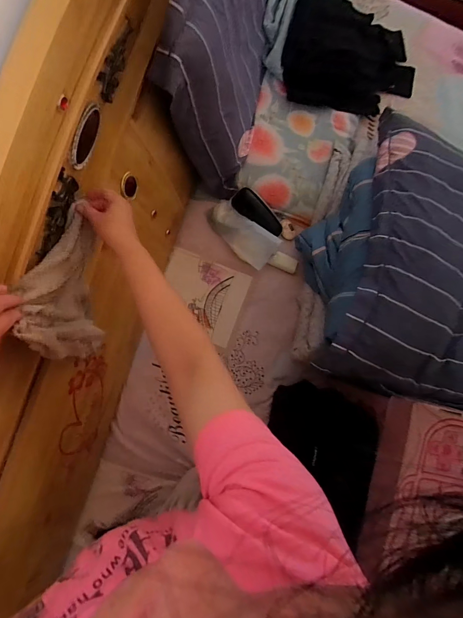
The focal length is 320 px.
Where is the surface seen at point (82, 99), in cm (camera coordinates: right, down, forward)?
(-20.5, -28.8, 43.2)

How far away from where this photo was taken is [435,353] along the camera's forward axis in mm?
644

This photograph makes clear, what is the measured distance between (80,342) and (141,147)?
390mm

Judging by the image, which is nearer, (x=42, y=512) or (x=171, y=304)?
(x=171, y=304)

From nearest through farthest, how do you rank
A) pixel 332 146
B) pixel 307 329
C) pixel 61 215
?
1. pixel 61 215
2. pixel 307 329
3. pixel 332 146

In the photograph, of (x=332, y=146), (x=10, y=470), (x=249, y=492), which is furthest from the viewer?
(x=332, y=146)

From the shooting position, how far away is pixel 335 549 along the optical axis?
0.714ft

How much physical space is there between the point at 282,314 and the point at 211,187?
0.428 meters

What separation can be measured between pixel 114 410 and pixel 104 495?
0.249 metres

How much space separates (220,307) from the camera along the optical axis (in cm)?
93.8

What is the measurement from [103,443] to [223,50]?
37.82 inches

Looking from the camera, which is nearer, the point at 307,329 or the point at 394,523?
the point at 394,523

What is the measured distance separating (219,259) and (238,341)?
249 millimetres

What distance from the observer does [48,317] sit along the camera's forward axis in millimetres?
441

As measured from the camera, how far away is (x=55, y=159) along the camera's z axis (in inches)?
16.30

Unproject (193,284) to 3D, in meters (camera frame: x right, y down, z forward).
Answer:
(-0.113, -0.073, 0.929)

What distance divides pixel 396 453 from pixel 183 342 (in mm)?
536

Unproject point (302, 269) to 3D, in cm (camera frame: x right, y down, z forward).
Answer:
(20.6, -11.6, 92.5)

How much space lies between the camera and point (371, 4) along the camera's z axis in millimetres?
1077

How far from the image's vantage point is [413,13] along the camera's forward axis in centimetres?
103.5

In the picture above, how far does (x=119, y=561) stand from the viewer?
0.269 m

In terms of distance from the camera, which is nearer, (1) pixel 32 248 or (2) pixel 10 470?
(1) pixel 32 248

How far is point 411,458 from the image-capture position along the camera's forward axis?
611mm
